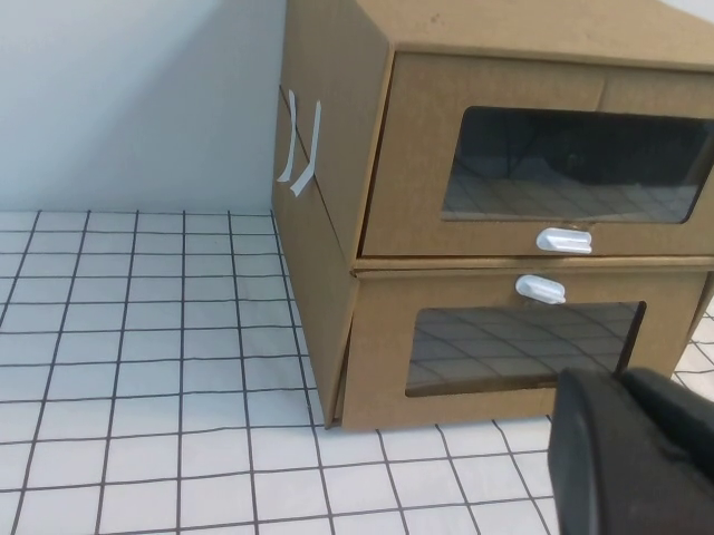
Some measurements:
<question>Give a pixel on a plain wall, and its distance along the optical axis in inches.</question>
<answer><133, 101>, 26.6 inches</answer>
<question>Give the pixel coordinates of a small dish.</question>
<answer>I don't see the small dish anywhere in the frame.</answer>
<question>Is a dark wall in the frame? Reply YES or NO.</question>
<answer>NO</answer>
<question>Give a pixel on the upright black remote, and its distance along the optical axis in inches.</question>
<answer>This photo doesn't show any upright black remote.</answer>
